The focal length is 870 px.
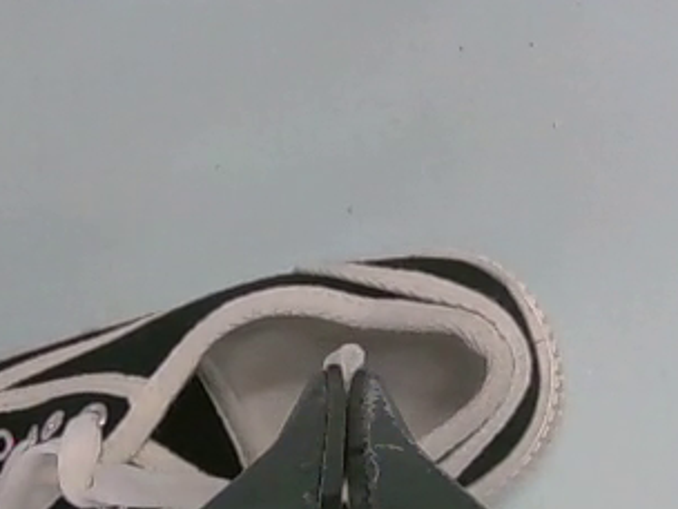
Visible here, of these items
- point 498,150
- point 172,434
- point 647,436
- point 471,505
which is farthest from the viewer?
point 498,150

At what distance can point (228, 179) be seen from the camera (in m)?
0.294

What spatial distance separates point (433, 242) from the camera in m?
0.281

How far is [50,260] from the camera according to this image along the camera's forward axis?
0.970ft

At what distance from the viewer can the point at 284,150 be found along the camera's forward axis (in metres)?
0.293

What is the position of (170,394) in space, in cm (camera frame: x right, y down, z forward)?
(-3.9, 3.3, 20.3)

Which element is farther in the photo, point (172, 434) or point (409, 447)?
point (172, 434)

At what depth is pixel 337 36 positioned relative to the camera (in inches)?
11.76

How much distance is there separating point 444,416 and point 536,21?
5.48 inches

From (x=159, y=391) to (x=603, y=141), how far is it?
16.4cm

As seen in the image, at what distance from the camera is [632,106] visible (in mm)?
282

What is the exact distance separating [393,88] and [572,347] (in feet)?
0.337

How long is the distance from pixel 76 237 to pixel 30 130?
0.141 feet

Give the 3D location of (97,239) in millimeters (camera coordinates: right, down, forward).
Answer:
(-81, -5, 295)

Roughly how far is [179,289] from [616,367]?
14.2cm

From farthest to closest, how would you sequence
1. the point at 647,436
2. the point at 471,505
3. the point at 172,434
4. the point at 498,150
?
the point at 498,150 → the point at 647,436 → the point at 172,434 → the point at 471,505

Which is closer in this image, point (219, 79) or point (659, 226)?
point (659, 226)

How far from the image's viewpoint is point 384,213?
11.21 inches

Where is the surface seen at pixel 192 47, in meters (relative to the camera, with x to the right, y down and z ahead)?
(-0.050, -0.071, 0.305)

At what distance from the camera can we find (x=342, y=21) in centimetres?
30.0

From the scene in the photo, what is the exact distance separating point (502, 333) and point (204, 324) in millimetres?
71

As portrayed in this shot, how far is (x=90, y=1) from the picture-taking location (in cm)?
31.3
